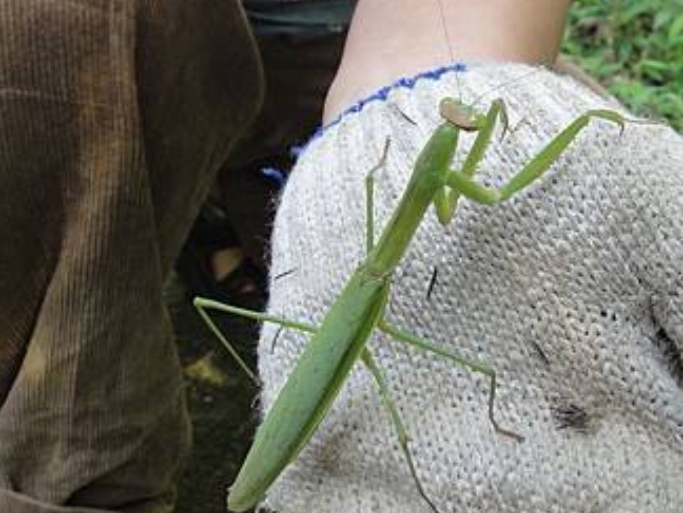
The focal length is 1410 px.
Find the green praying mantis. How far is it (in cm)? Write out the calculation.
Pixel: (376, 294)
Opposite edges: (232, 509), (502, 104)
Apparent size = √((502 - 232)² + (509 - 104)²) = 487 px
Physical size ≈ 9.7 cm
Distance from the camera = focal length · physical size / apparent size = 1410 · 9.7 / 487 = 28.1 cm
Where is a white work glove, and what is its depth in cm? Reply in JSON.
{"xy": [584, 408], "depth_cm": 27.7}
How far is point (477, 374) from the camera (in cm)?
28.7
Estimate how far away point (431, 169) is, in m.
0.283
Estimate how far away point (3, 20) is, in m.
0.304
